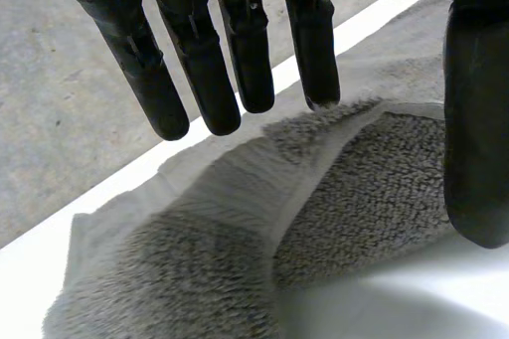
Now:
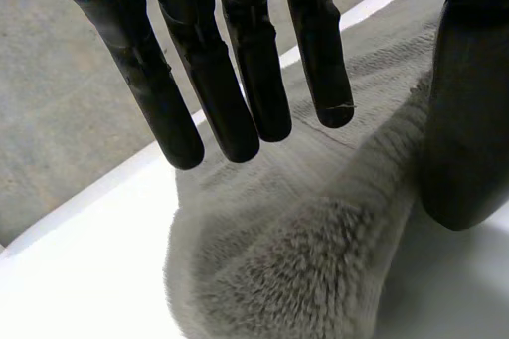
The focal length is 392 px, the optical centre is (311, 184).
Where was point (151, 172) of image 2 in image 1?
[41, 261]
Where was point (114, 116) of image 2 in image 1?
out of view
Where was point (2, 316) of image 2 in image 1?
out of view
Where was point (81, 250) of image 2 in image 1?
out of view
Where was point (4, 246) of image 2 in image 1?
out of view
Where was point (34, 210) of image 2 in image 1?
out of view
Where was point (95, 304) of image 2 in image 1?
out of view
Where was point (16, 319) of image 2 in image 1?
out of view
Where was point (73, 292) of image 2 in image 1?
out of view
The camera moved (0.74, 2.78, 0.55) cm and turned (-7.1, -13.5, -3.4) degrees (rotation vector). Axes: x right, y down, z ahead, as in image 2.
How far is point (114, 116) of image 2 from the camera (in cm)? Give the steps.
Match in image 1: out of view, so can't triangulate
Depth by eye ≈ 57.9 cm
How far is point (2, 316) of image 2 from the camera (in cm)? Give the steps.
Match in image 1: out of view, so can't triangulate
Depth by eye ≈ 33.1 cm
